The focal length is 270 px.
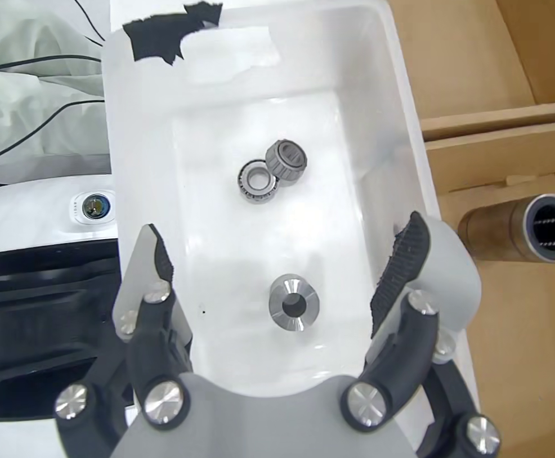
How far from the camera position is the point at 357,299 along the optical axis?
0.812 ft

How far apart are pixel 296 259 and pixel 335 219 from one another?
52 mm

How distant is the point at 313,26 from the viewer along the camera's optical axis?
0.594 ft

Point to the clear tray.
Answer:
(404,100)

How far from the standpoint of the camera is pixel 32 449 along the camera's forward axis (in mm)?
446

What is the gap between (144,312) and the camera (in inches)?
3.26

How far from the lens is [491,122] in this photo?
189mm

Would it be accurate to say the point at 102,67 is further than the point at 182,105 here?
No

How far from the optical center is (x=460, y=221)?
248 millimetres

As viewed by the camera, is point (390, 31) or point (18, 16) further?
point (18, 16)

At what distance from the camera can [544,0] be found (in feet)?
0.723

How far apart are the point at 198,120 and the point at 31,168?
46.1cm

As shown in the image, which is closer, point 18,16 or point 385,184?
point 385,184

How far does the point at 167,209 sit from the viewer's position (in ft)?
0.825

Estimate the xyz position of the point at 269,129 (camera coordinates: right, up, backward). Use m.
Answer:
(-0.010, 0.098, -0.258)

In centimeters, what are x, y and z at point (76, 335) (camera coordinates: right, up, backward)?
(-40.2, -21.2, -52.5)

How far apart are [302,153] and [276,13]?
0.105 m

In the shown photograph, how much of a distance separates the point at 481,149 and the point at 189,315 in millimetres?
279
